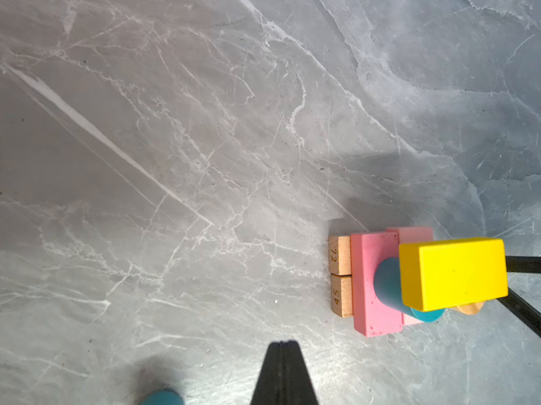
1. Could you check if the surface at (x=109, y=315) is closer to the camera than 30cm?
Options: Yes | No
Yes
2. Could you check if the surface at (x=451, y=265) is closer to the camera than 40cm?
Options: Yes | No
Yes
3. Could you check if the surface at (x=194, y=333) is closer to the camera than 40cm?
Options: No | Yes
Yes
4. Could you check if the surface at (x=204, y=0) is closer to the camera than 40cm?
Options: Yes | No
Yes
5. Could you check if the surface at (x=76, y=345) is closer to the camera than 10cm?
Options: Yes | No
No
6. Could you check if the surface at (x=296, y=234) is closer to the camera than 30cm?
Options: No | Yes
Yes
